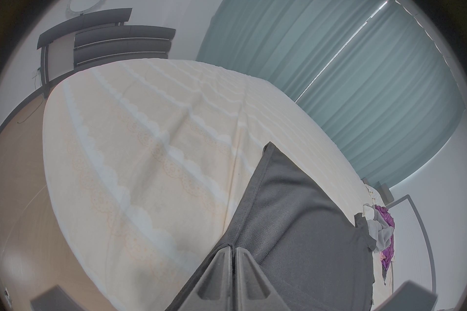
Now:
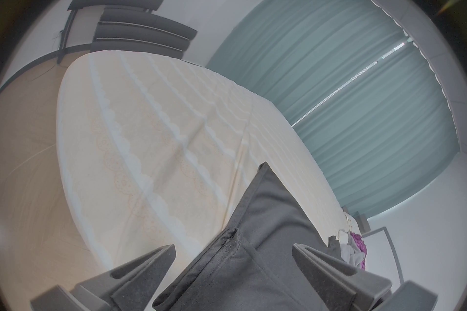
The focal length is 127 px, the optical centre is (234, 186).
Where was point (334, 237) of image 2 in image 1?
[359, 215]
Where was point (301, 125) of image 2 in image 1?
[305, 99]
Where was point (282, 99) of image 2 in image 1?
[277, 75]
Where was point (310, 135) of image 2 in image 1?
[316, 108]
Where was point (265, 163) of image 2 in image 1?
[270, 144]
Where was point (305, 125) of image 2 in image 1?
[309, 98]
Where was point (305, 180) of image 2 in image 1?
[320, 155]
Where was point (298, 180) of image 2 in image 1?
[312, 156]
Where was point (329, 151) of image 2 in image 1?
[339, 122]
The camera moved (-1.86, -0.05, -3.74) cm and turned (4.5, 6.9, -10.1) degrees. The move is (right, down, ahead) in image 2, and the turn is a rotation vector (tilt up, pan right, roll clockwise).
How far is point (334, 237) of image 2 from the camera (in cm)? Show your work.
Match in image 1: (359, 215)
Lens distortion: too large to triangulate
Depth ≈ 40.9 cm
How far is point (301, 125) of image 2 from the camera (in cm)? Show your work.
Match in image 1: (305, 99)
Lens distortion: too large to triangulate
Depth ≈ 134.2 cm
